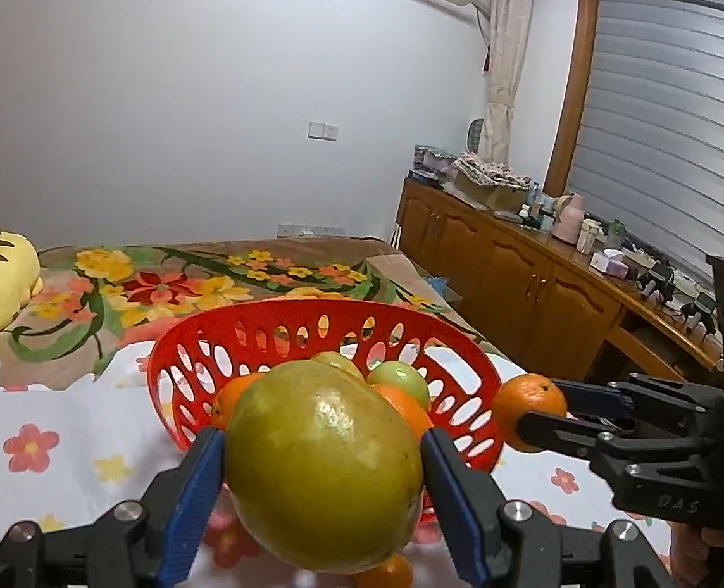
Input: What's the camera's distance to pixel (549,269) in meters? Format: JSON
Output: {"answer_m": 1.49}
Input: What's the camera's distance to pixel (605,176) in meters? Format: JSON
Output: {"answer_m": 1.65}
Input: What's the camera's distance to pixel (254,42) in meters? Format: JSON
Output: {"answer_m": 1.64}
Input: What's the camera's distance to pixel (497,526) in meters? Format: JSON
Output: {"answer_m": 0.07}
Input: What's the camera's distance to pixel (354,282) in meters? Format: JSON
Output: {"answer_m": 1.32}
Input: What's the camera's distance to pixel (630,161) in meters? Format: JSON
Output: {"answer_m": 1.51}
